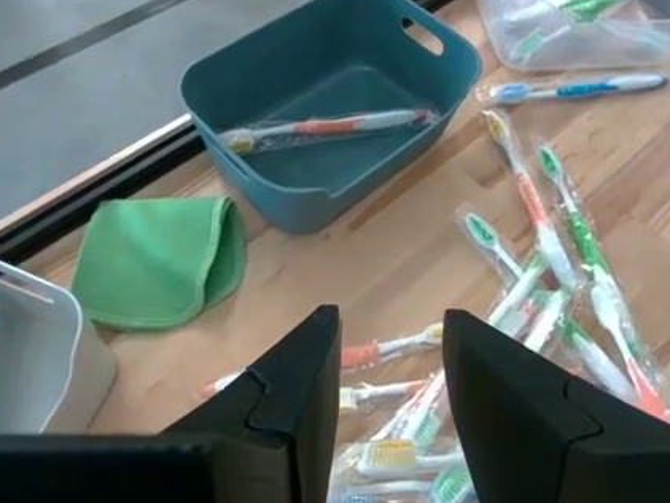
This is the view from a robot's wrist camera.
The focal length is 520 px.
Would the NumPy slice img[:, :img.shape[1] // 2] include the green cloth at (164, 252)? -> Yes
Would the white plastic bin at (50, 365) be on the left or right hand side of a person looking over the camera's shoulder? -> Left
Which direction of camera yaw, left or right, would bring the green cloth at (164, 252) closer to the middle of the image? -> Left
